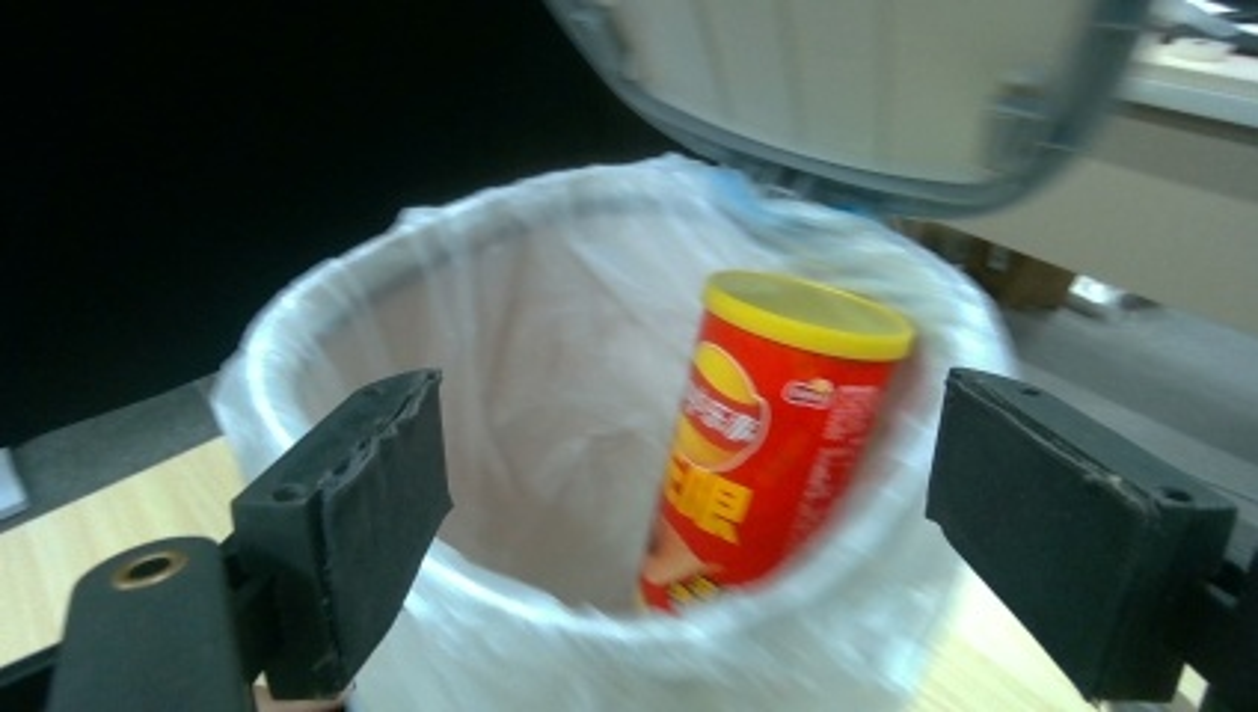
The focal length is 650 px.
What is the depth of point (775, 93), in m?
0.236
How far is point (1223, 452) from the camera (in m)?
1.366
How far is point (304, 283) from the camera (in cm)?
20.6
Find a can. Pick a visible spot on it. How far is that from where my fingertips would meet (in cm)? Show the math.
Where the fingertips would meet: pixel (678, 393), depth ≈ 11.2 cm
Can: pixel (802, 345), depth ≈ 20.2 cm
Ahead = object depth - fingertip depth = 20.2 - 11.2 = 9.0 cm
Right of the fingertips ≈ 4.6 cm
Down from the fingertips ≈ -1.0 cm
Straight-line distance = sqrt(ahead^2 + right^2 + down^2) = sqrt(9.0^2 + 4.6^2 + (-1.0)^2) = 10.2 cm
